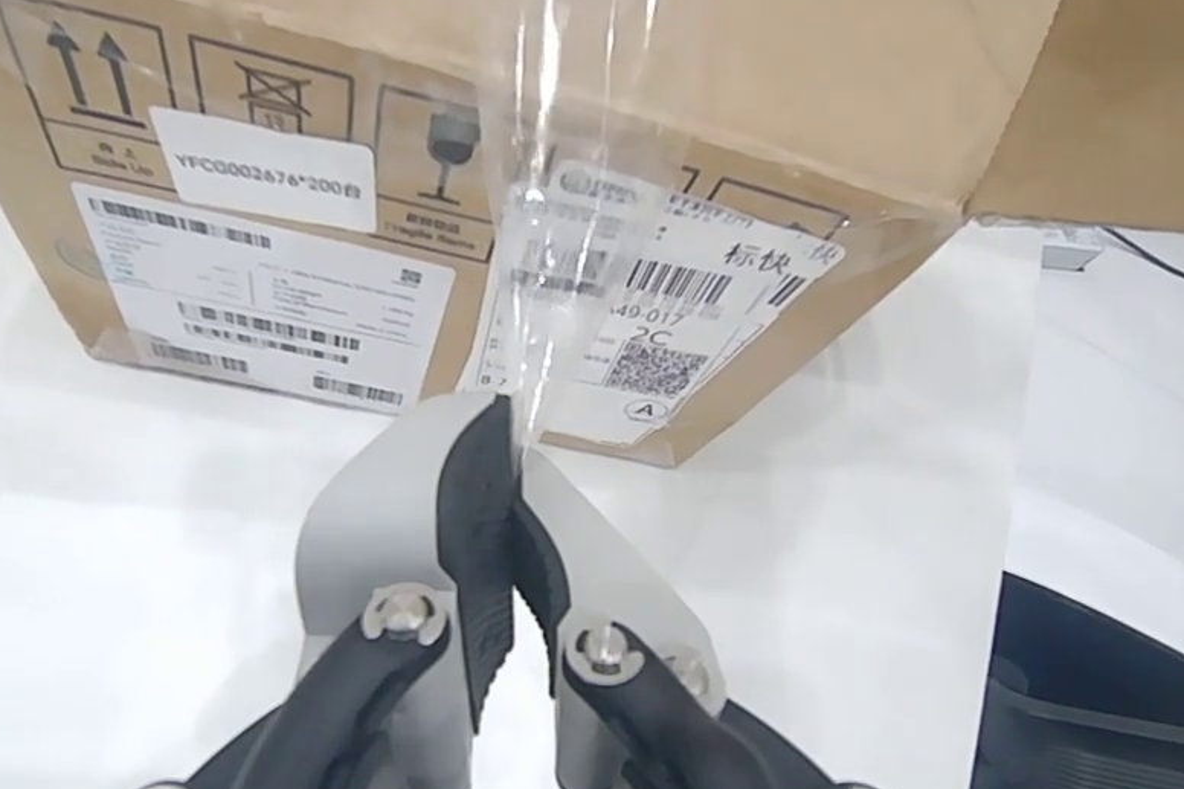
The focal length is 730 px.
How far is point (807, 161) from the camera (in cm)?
15.7
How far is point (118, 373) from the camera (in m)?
0.270
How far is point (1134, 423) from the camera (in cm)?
130.3
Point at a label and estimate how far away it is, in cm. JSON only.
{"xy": [275, 307], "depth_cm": 22.5}
